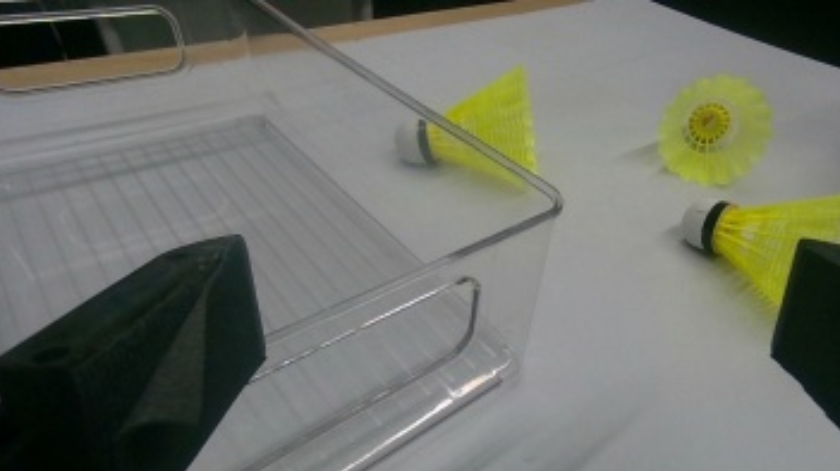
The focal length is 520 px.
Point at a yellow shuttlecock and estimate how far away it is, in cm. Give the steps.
Position in the image: (716, 118)
Opposite edges: (701, 183), (728, 77)
Size in the image = √((728 − 701)² + (183 − 77)²) = 109 px
Actual size ≈ 6.4 cm
Depth = focal length × actual size / size in the image = 520 × 6.4 / 109 = 30.5 cm
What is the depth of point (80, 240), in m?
0.230
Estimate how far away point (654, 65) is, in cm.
49.4
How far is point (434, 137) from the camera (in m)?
0.188
